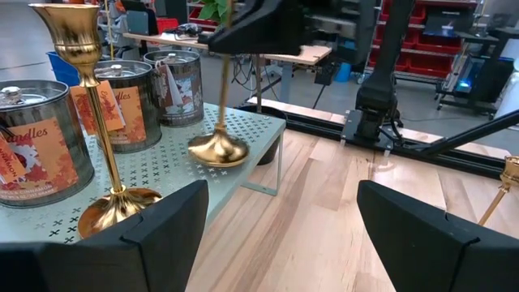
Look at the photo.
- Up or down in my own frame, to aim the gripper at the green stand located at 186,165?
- Down
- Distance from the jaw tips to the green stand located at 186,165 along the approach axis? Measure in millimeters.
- 173 millimetres
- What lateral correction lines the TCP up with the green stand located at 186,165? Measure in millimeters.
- Left 94 millimetres
